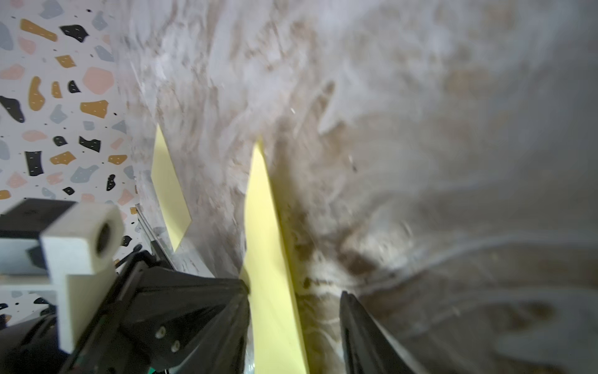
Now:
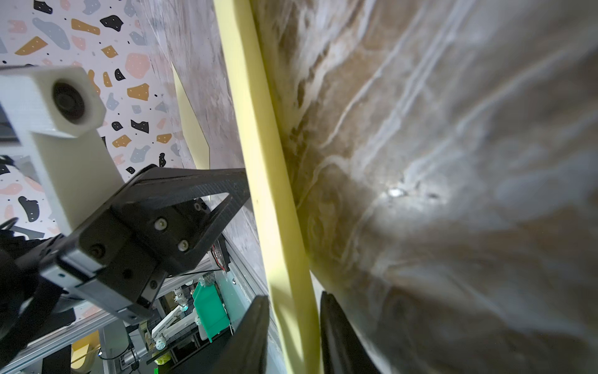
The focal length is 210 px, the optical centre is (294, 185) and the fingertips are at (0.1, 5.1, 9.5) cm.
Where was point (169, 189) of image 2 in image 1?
[175, 305]
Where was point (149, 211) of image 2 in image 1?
[154, 325]
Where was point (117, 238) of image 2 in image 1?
[124, 355]
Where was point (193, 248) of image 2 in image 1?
[183, 347]
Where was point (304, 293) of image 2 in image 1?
out of view
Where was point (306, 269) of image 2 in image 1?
out of view
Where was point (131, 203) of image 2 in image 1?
[141, 321]
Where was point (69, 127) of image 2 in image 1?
[98, 263]
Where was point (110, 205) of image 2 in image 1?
[119, 322]
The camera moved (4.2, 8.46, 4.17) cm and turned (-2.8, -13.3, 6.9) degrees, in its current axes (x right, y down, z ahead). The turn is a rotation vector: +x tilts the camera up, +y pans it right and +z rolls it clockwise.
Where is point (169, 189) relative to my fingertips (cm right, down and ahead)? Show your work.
Match in image 1: (175, 305)
Lens distortion: small, but non-square pixels can throw off triangulation
Depth: about 13.1 cm
Right of the camera = (x - centre x) * depth / focal length = (169 - 294) * 13.1 / 210 = -7.8 cm
Down from the camera = (y - centre y) * depth / focal length = (189 - 185) * 13.1 / 210 = 0.2 cm
From the fingertips = (right, down, depth) - fingertips = (-7.8, 0.2, 13.1) - (0.1, 5.1, 9.5) = (-7.9, -4.9, 3.6) cm
Is that point where the fingertips would close? no
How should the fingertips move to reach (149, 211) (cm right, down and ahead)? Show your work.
Match in image 1: (154, 325)
Lens distortion: small, but non-square pixels can throw off triangulation
Depth: about 13.1 cm
Right of the camera = (x - centre x) * depth / focal length = (149 - 294) * 13.1 / 210 = -9.0 cm
Down from the camera = (y - centre y) * depth / focal length = (211 - 185) * 13.1 / 210 = 1.6 cm
From the fingertips = (right, down, depth) - fingertips = (-9.0, 1.6, 13.1) - (0.1, 5.1, 9.5) = (-9.1, -3.5, 3.6) cm
Is that point where the fingertips would close? no
